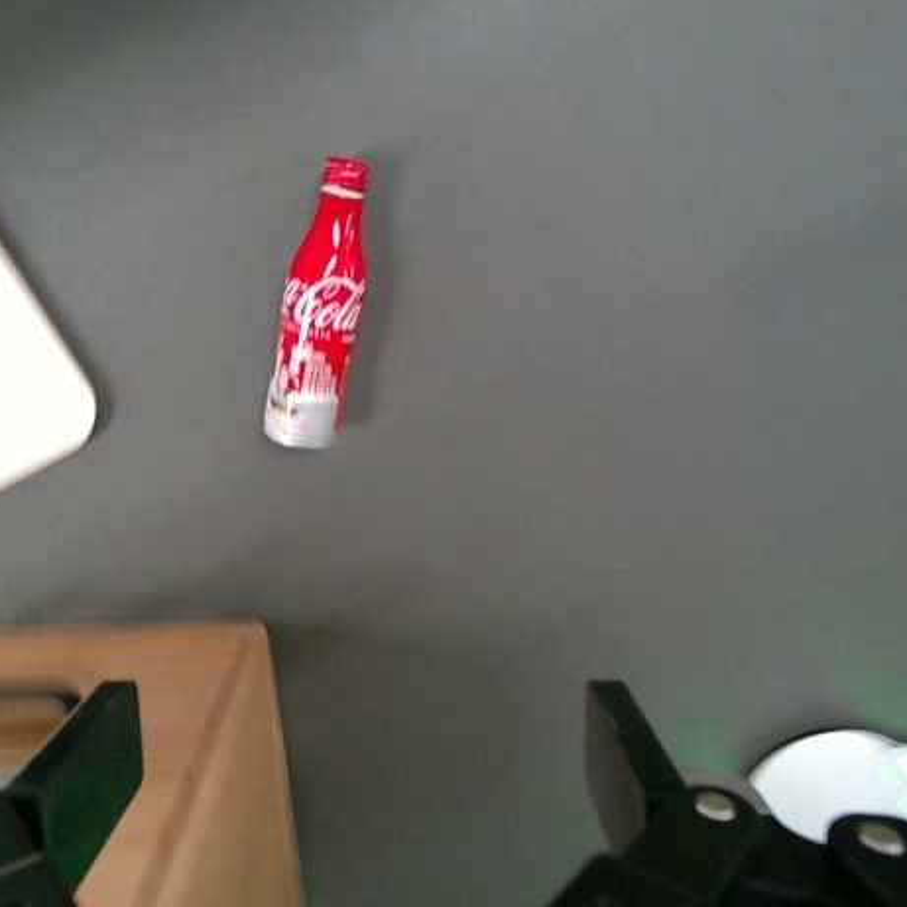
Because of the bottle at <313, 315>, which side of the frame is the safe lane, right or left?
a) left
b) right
b) right
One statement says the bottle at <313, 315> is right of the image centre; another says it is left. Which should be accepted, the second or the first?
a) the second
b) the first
a) the second
